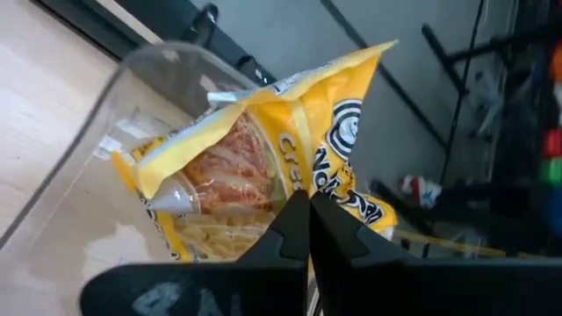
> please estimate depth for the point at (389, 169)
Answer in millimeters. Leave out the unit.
1788
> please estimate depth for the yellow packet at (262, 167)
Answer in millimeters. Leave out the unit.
120
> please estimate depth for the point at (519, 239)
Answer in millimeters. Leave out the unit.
1492
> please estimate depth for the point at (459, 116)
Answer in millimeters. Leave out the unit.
2444
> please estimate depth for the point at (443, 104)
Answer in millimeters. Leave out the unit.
2308
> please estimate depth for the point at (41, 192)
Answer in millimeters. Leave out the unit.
175
